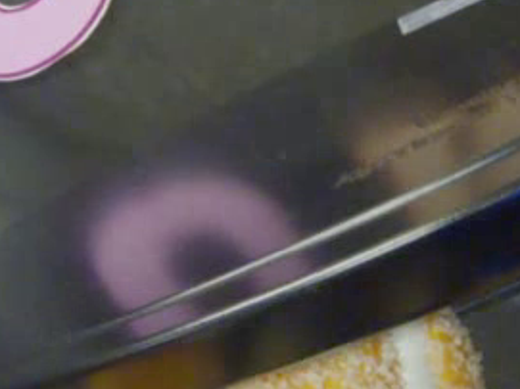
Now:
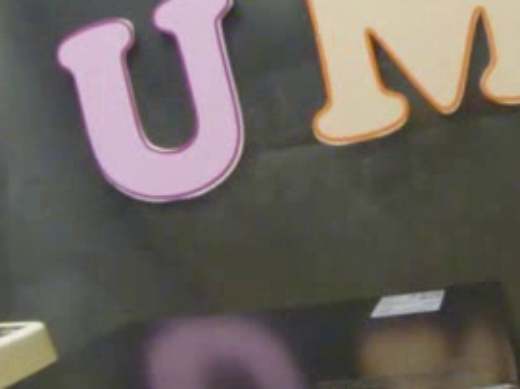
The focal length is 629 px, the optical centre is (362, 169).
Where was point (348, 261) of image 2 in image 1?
[297, 43]
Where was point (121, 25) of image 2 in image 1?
out of view
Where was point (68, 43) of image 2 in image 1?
out of view
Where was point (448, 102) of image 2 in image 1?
out of view
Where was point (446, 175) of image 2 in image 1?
out of view
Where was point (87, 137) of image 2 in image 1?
out of view
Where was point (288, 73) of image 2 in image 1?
out of view
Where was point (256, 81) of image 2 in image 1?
out of view
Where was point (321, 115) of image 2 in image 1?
out of view
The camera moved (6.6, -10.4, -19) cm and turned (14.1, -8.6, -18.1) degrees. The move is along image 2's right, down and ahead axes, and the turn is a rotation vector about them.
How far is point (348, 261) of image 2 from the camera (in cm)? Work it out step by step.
In image 1: (297, 43)
Lens distortion: too large to triangulate
Depth ≈ 77.3 cm
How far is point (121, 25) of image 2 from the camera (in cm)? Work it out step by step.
In image 1: out of view, so can't triangulate
Depth ≈ 83.1 cm
